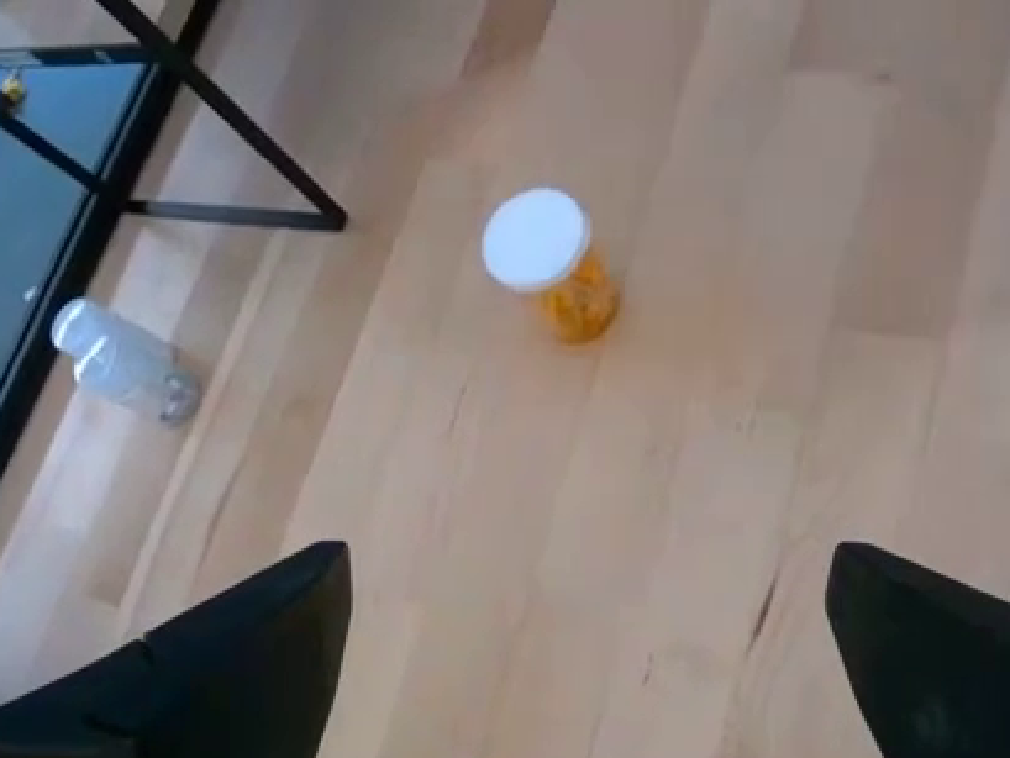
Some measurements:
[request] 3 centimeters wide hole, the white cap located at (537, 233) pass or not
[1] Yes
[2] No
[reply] [2] No
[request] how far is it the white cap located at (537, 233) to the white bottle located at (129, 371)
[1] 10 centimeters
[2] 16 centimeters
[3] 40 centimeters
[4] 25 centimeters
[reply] [4] 25 centimeters
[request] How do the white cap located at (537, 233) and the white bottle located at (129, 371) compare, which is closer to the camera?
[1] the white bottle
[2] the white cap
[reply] [2] the white cap
